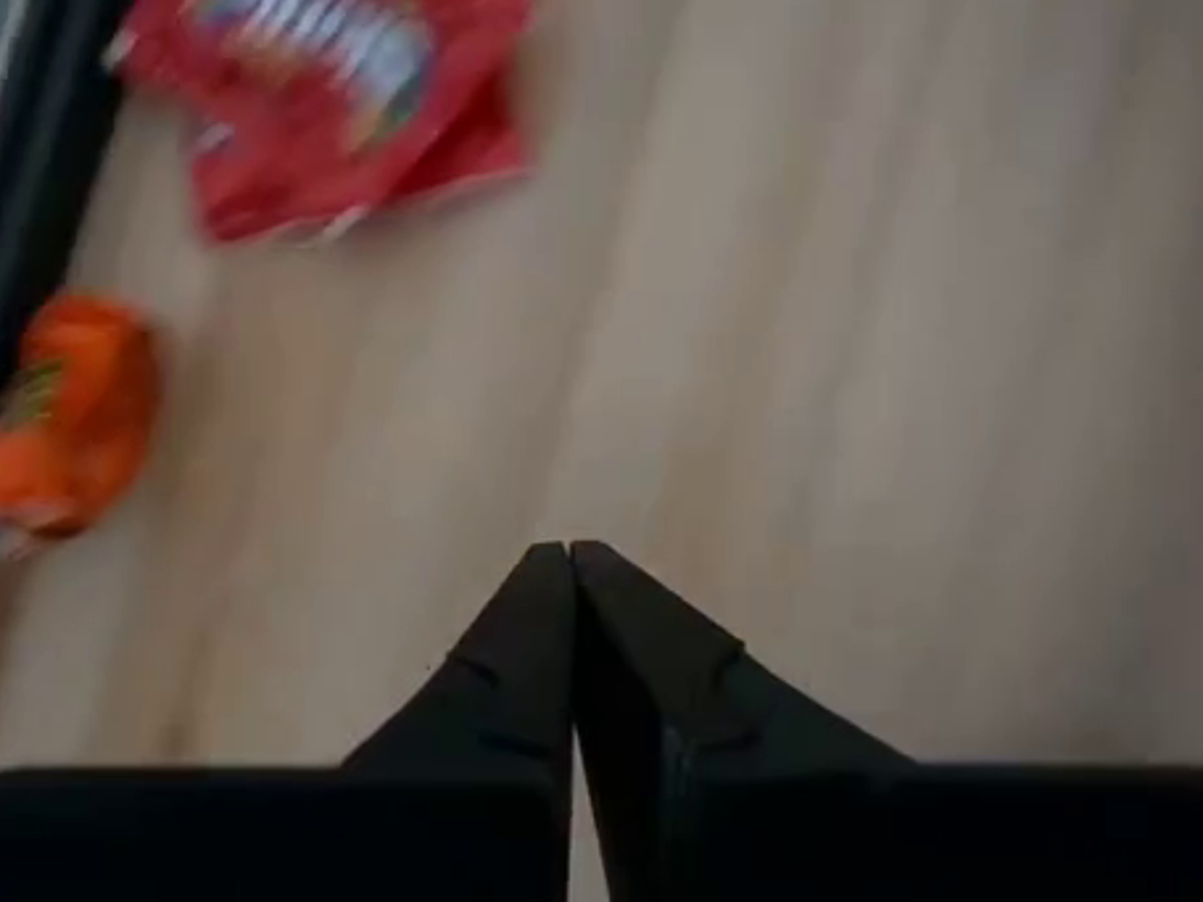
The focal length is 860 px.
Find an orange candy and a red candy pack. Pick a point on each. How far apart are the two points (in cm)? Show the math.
Orange candy: pixel (51, 449), depth: about 18.9 cm
Red candy pack: pixel (336, 72), depth: about 19.0 cm
Offset in the image plane: about 10.5 cm
Depth offset = 19.0 - 18.9 = 0.1 cm
Total distance = sqrt(offset in the image plane^2 + depth offset^2) = sqrt(10.5^2 + 0.1^2) = 10.5 cm
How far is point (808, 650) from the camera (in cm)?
18.2
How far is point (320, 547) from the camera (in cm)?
20.2
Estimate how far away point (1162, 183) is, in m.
0.175
